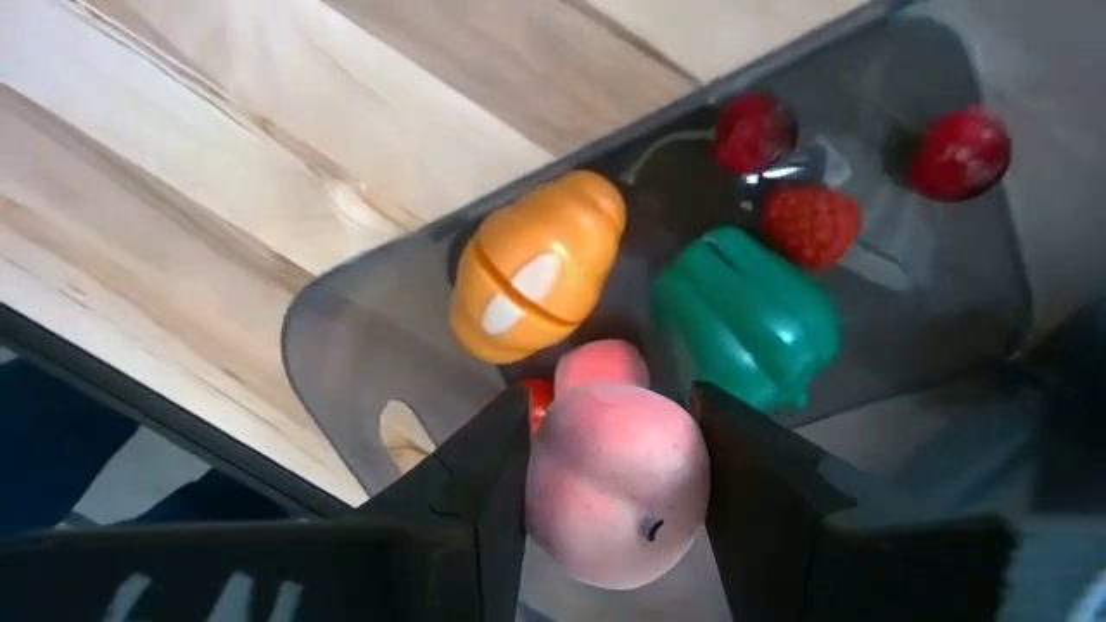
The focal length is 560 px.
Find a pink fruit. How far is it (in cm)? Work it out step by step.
Location: (619, 463)
Endpoints: (604, 586), (632, 385)
Apparent size = √((632 - 604)² + (586 - 385)²) = 203 px
Actual size ≈ 3.2 cm
Distance = focal length × actual size / apparent size = 560 × 3.2 / 203 = 8.8 cm
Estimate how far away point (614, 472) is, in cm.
8.6
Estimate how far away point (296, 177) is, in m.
0.20
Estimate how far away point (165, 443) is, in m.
0.26
